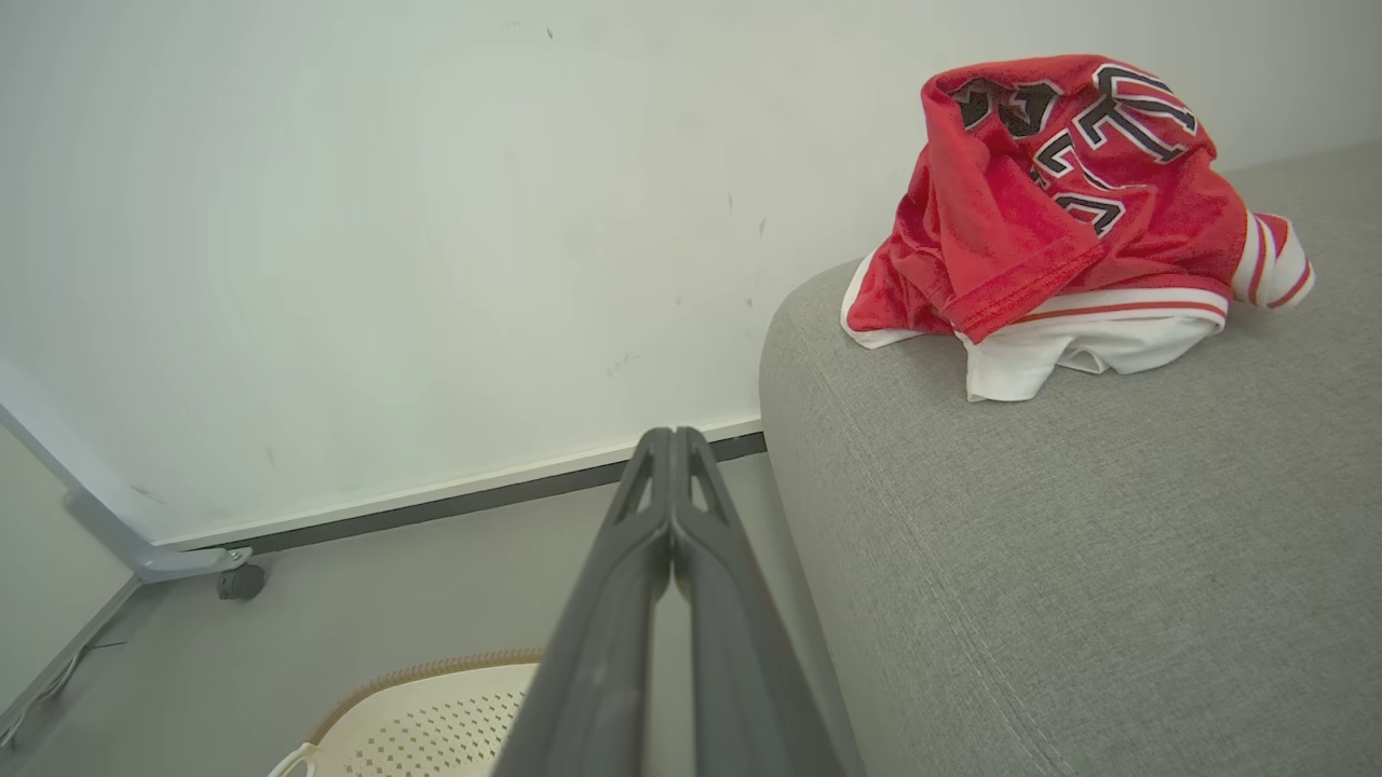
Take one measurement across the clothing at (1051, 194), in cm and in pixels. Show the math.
Physical span ~ 17.2 cm
Edges: (1018, 60), (1095, 373)
Span in the image = sqrt((1095 - 1018)**2 + (373 - 60)**2) = 322 px
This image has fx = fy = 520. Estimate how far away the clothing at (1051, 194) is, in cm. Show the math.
Depth = focal length * physical span / span in the image = 520 * 17.2 / 322 = 27.8 cm
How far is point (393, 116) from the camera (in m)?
0.548
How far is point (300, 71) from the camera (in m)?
0.520
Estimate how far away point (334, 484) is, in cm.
82.1
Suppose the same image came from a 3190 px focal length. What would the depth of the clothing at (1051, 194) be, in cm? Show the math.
Depth = focal length * physical span / span in the image = 3190 * 17.2 / 322 = 170.4 cm
